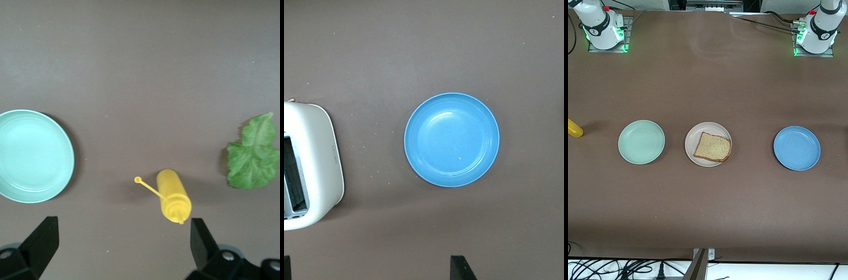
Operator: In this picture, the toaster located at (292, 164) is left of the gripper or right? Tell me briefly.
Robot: Left, that's it.
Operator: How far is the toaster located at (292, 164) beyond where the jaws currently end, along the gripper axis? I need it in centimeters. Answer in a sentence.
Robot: I'd say 33 centimetres.
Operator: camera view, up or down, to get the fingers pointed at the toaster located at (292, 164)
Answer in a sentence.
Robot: Camera frame says up.
